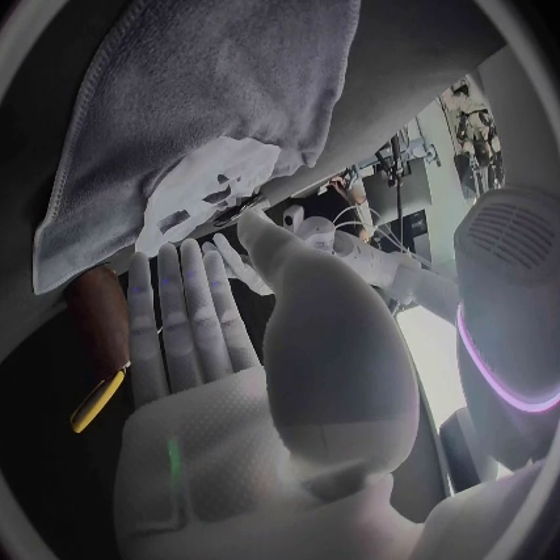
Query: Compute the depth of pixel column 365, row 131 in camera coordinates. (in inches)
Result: It's about 10.1 inches away.
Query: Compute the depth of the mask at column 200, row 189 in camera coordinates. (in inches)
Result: It's about 7.0 inches away.
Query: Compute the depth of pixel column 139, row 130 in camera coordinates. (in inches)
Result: It's about 2.4 inches away.
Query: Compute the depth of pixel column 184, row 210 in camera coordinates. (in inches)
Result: It's about 7.9 inches away.
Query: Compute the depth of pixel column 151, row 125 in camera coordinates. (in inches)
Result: It's about 2.5 inches away.
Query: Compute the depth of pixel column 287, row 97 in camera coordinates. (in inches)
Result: It's about 3.9 inches away.
